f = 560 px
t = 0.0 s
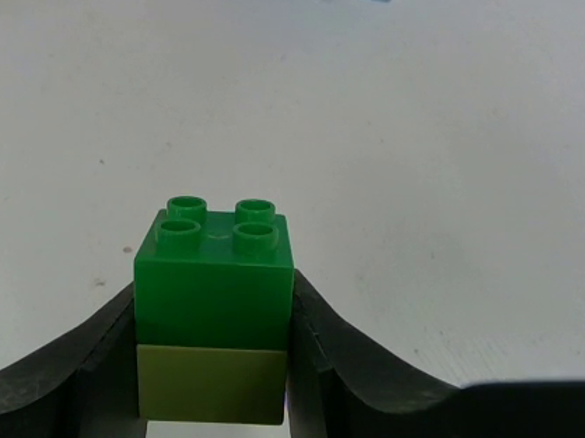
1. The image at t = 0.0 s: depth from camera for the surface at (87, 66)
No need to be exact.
Around 0.40 m.
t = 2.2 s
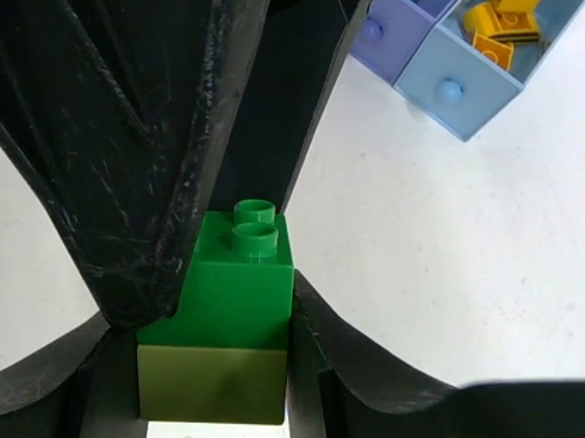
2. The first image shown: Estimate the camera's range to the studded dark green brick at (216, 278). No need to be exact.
I'd estimate 0.11 m.
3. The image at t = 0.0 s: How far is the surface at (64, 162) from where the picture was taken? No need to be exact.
Approximately 0.37 m.
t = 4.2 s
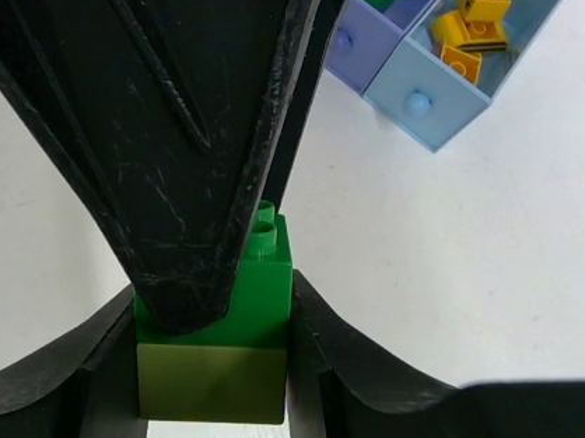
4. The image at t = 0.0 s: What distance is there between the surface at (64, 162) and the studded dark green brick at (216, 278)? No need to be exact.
~0.31 m
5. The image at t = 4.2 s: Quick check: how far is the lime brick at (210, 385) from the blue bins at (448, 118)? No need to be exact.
My estimate is 0.34 m.
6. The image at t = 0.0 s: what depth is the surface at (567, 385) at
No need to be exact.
That's 0.04 m.
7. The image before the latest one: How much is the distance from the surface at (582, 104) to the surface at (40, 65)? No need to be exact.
Roughly 0.51 m.
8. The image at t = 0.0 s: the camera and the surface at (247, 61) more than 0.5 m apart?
no
